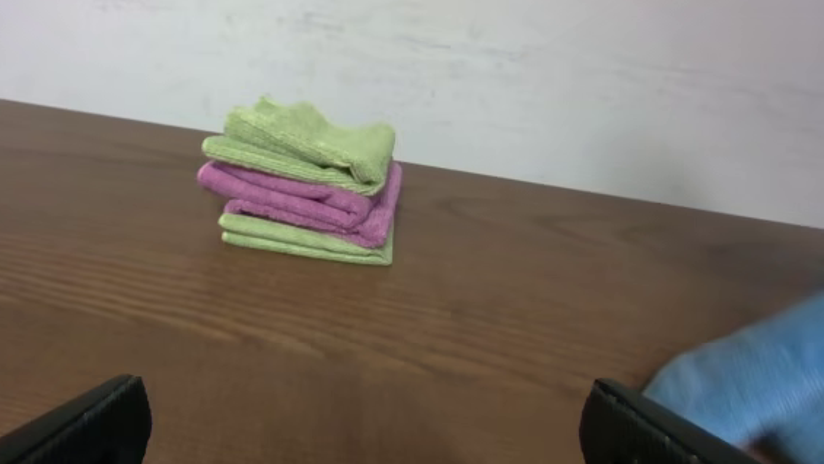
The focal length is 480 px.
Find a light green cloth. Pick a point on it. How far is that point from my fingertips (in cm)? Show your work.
Where the fingertips would meet: pixel (356, 400), depth: about 9.5 cm
Light green cloth: pixel (280, 142), depth: about 38.9 cm
Forward = object depth - fingertip depth = 38.9 - 9.5 = 29.4 cm
Right of the fingertips: about -6.5 cm
Down from the fingertips: about -10.8 cm
Total distance = sqrt(forward^2 + right^2 + down^2) = sqrt(29.4^2 + (-6.5)^2 + (-10.8)^2) = 32.0 cm
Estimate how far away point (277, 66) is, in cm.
63.1
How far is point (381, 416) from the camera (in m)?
0.290
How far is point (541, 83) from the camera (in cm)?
59.5
